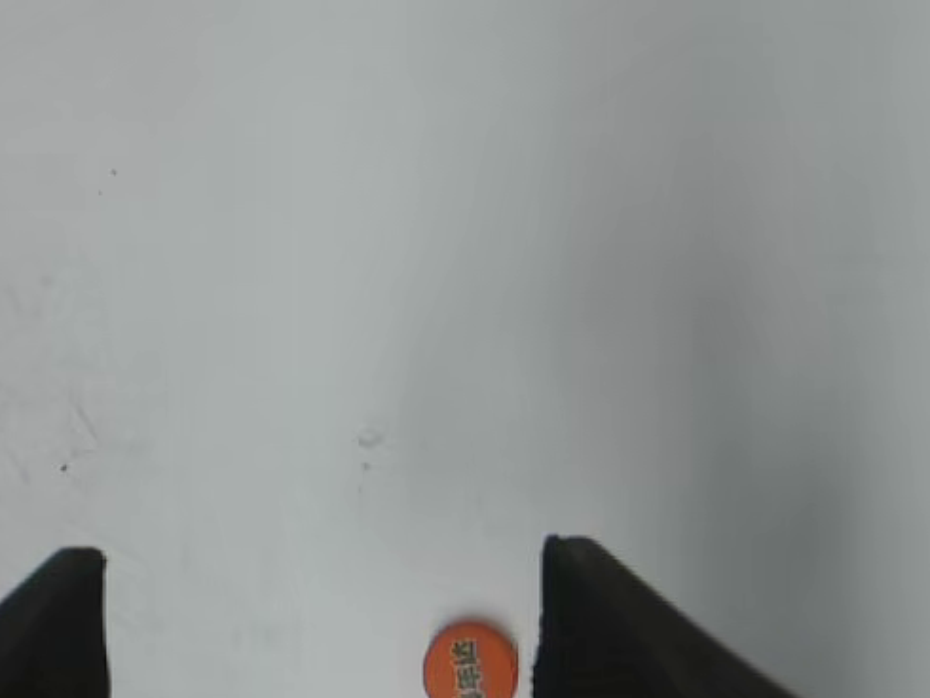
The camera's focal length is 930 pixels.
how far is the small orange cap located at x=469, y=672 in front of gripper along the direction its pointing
123mm.
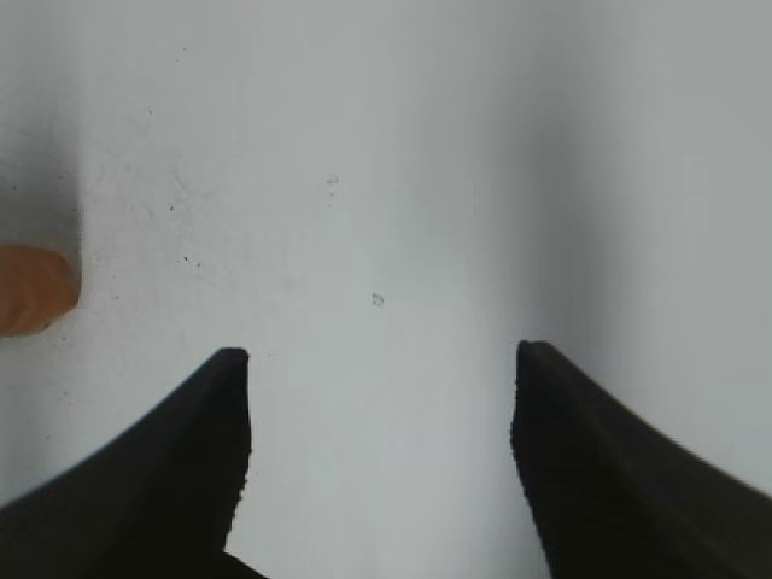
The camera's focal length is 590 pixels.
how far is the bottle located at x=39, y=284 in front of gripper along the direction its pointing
237mm.
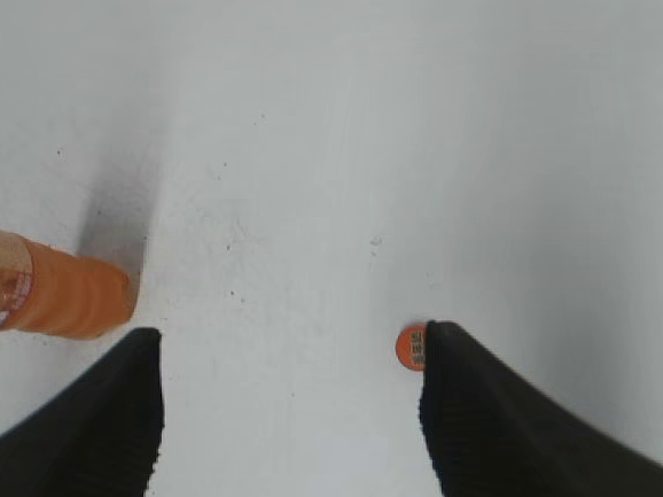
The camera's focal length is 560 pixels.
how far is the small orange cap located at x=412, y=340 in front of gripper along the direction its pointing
206mm.
